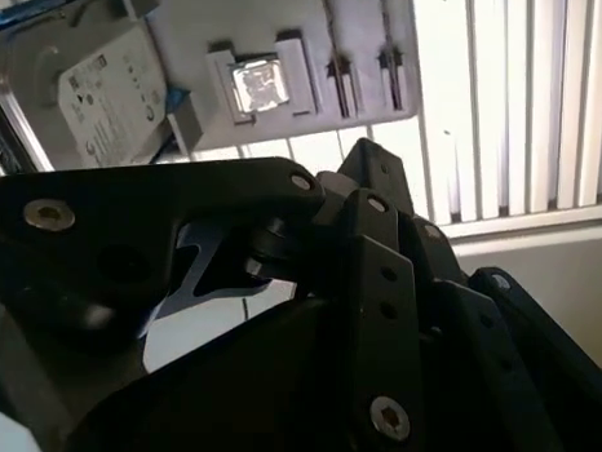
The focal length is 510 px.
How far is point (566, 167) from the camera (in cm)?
40.1
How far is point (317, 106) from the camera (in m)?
0.36
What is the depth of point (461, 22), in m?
0.34
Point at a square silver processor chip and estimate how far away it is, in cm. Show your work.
Pixel: (260, 91)
Edges: (253, 61), (265, 110)
Size in pixels = √((265 − 253)² + (110 − 61)²) = 50 px
Actual size ≈ 3.4 cm
Distance = focal length × actual size / size in pixels = 510 × 3.4 / 50 = 34.7 cm
